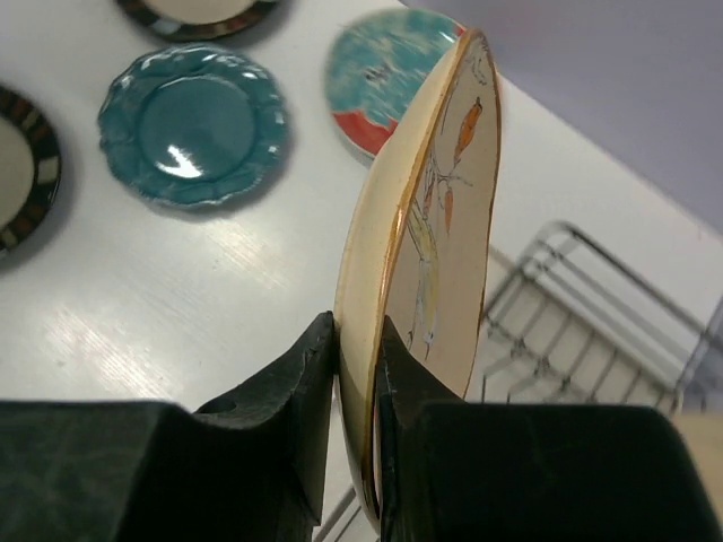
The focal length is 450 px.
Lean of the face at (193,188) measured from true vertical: 64°
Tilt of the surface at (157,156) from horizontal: 7°
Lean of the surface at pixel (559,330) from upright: 83°
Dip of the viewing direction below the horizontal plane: 77°
